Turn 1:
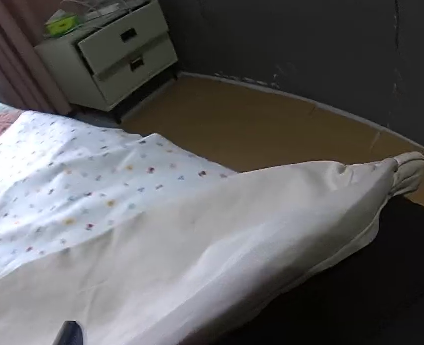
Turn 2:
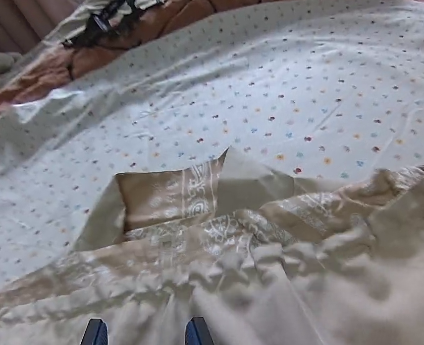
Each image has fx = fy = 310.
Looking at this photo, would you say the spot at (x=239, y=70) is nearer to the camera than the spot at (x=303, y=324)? No
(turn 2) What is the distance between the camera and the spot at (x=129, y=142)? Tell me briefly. Looks like 0.386 meters.
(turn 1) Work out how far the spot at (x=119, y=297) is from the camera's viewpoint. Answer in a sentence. The spot at (x=119, y=297) sits about 0.206 meters away.
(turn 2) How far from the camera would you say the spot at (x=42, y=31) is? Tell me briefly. 1.150 meters.
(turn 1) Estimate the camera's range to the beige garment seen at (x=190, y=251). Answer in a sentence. It's roughly 0.219 meters from the lens.
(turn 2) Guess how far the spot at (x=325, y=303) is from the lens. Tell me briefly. Depth: 0.180 meters.
